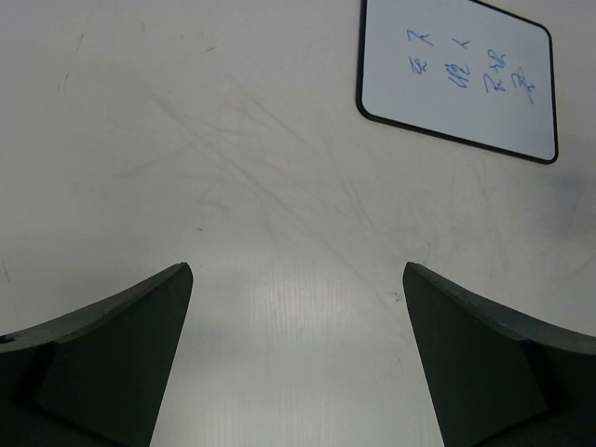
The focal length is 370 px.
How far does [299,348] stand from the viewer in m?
0.342

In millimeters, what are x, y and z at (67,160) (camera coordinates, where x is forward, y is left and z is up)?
(310, 199, 59)

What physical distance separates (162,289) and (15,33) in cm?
34.2

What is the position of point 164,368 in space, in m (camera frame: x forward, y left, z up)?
(0.122, 0.046, -0.047)

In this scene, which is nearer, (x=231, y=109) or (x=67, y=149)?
(x=67, y=149)

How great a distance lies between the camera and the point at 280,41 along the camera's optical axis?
390mm

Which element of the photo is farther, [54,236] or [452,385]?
[54,236]

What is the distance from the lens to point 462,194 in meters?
0.425

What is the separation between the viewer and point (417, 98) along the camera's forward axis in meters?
0.429

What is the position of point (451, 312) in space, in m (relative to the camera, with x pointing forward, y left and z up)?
(0.105, -0.044, -0.024)

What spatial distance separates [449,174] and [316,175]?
16.5 cm

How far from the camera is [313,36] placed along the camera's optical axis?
402 mm

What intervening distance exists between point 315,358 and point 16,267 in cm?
26.3

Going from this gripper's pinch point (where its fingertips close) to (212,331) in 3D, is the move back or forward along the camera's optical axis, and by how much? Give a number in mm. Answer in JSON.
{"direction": "forward", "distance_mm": 173}

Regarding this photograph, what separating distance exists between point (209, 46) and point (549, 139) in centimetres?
44.7

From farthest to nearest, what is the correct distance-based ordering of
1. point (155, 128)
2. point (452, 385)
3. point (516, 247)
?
point (516, 247), point (155, 128), point (452, 385)

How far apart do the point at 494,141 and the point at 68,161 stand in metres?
0.468

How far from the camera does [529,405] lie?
0.069 m

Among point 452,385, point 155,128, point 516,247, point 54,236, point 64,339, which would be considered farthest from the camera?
point 516,247

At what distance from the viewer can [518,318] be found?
90 mm

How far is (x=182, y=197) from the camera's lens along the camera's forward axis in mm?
333

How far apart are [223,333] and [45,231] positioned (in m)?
0.170

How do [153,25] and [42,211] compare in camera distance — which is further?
[153,25]

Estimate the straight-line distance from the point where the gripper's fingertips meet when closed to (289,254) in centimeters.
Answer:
20.4

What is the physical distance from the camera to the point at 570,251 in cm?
46.0

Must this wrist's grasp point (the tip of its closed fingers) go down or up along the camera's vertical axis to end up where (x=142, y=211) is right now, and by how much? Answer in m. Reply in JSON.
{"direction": "up", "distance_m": 0.033}

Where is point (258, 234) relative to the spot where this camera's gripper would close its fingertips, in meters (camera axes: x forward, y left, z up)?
(0.198, 0.038, 0.013)
